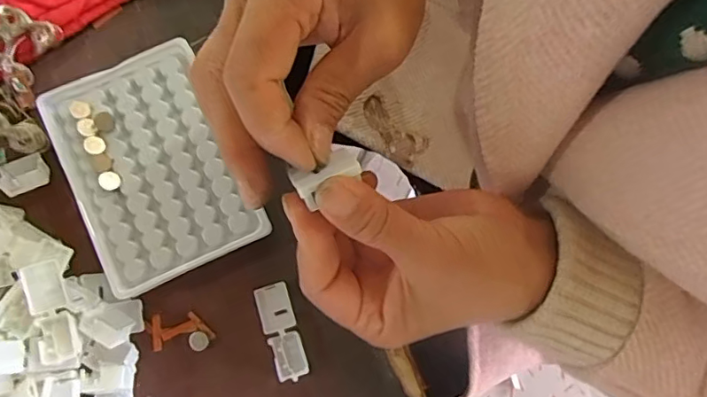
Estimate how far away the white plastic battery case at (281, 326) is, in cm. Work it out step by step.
Edge pixels: (268, 285), (295, 382)
Actual span ≈ 6.0 cm
Span in pixels = √((295 − 268)² + (382 − 285)²) = 101 px
Focal length ≈ 530 px
Depth = focal length × actual span / span in pixels = 530 × 6.0 / 101 = 31.5 cm
